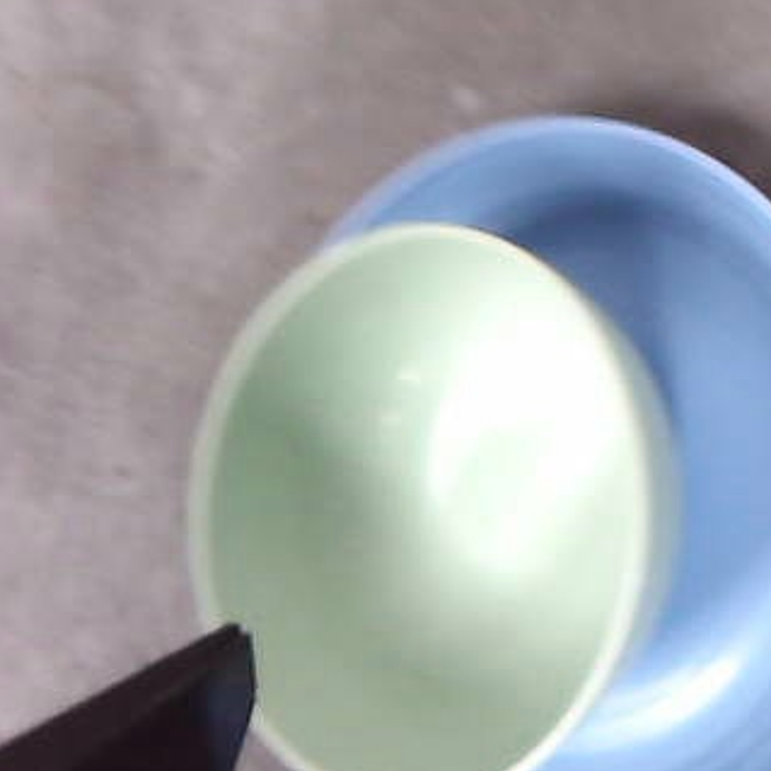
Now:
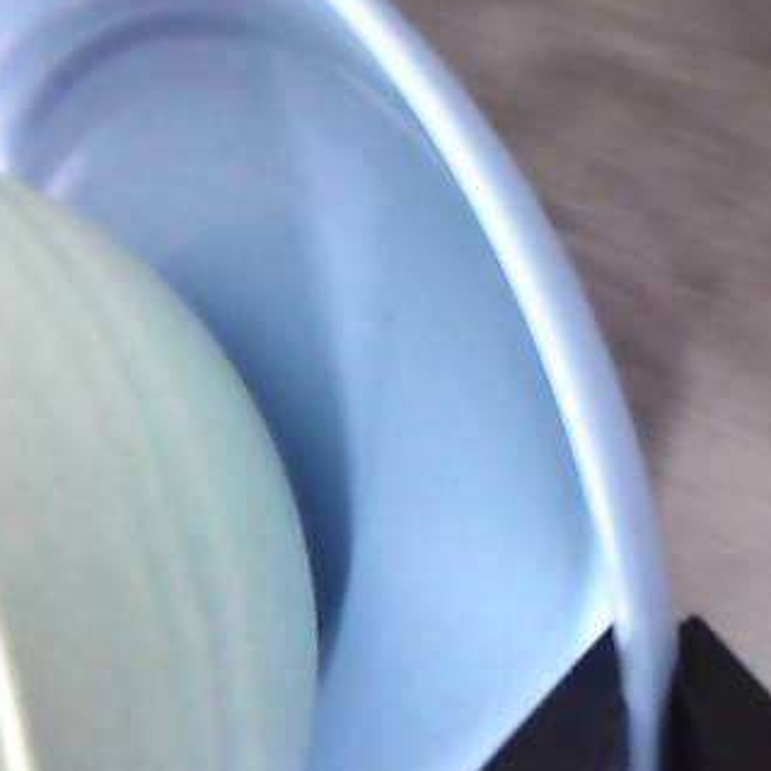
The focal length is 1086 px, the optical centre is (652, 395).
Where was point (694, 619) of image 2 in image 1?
on the gripper
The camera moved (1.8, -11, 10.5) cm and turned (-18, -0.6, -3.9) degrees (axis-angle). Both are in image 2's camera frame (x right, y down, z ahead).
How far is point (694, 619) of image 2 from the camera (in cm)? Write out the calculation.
Same point in image 1: it moves with the camera, so can't triangulate
Depth ≈ 12.2 cm
